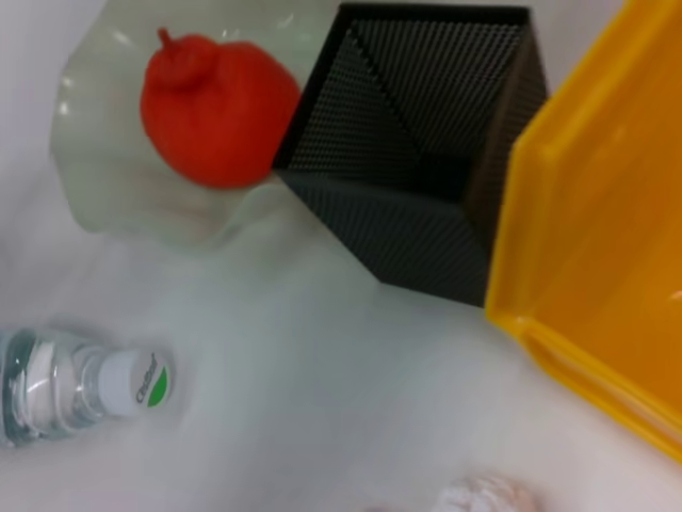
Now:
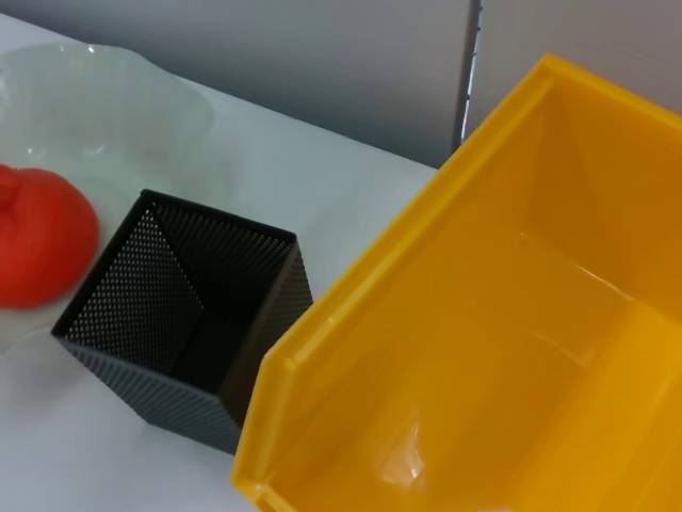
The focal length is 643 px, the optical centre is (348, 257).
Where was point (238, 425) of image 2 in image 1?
[485, 250]
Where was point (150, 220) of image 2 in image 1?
[353, 43]
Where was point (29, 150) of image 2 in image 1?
[224, 33]
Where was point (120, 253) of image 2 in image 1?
[327, 81]
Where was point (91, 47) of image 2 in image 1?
out of view
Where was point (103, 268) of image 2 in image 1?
[312, 97]
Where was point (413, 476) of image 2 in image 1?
out of view
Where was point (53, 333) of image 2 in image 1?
[275, 167]
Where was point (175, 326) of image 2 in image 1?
[392, 175]
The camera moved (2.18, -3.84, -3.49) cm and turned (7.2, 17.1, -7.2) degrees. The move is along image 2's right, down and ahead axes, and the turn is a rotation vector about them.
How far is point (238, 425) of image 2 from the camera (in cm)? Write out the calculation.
Same point in image 1: (485, 250)
Lens distortion: small
With the camera's turn undone = (485, 250) rotated by (-7.2, -17.1, 7.2) degrees = (286, 336)
Shift in y = 336 - 425 = -89 px
Pixels from centre = 336 - 257 = 79 px
Depth = (focal length × move down - pixels from centre × move ahead) / shift = (643 × (-3.84) - 79 × (-3.49)) / (-89) = (-2469.12 - (-275.71)) / (-89) = -2193.41 / (-89) = 24.6 cm
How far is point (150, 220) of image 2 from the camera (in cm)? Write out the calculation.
Same point in image 1: (353, 43)
Lens distortion: small
With the camera's turn undone = (353, 43) rotated by (-7.2, -17.1, 7.2) degrees = (182, 114)
Shift in y = 114 - 220 = -106 px
Pixels from centre = 114 - 257 = -143 px
Depth = (focal length × move down - pixels from centre × move ahead) / shift = (643 × (-3.84) - (-143) × (-3.49)) / (-106) = (-2469.12 - 499.07) / (-106) = -2968.19 / (-106) = 28.0 cm
